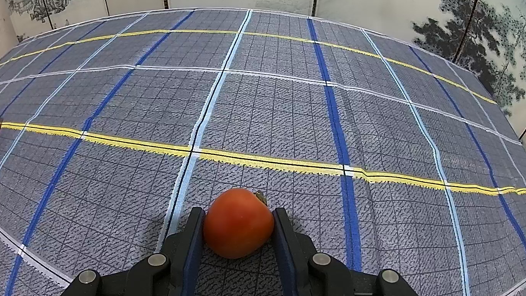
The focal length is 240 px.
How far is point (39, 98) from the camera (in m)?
0.213
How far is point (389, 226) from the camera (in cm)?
11.8
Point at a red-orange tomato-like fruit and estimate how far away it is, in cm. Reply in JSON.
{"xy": [239, 222], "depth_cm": 9.8}
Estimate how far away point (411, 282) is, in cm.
9.4
